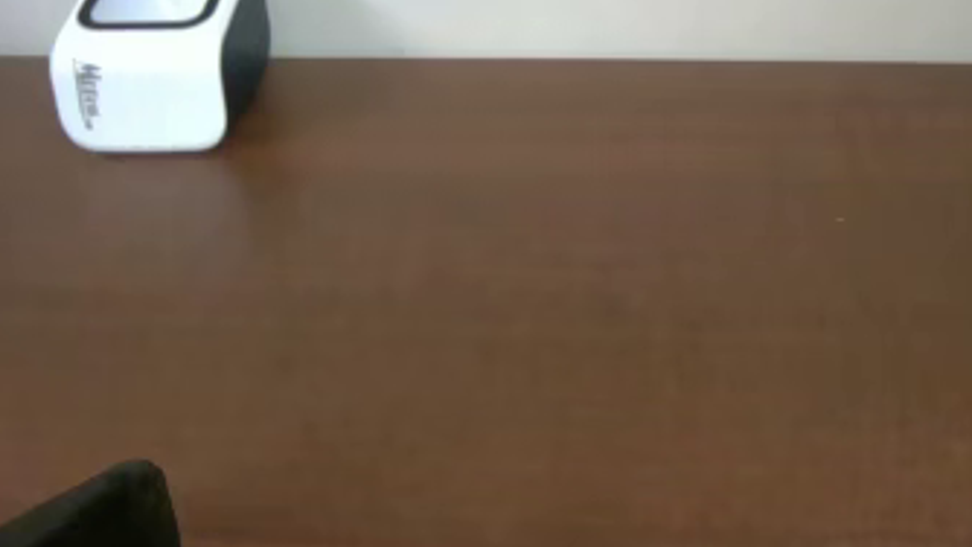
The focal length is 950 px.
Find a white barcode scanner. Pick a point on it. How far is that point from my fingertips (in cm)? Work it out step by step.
Where the fingertips would meet: pixel (626, 516), depth: about 9.5 cm
White barcode scanner: pixel (161, 42), depth: about 49.1 cm
Forward = object depth - fingertip depth = 49.1 - 9.5 = 39.6 cm
Right of the fingertips: about -24.4 cm
Down from the fingertips: about -10.1 cm
Total distance = sqrt(forward^2 + right^2 + down^2) = sqrt(39.6^2 + (-24.4)^2 + (-10.1)^2) = 47.6 cm
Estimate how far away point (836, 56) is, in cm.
63.1
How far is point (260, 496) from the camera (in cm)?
30.9
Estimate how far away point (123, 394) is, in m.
0.350
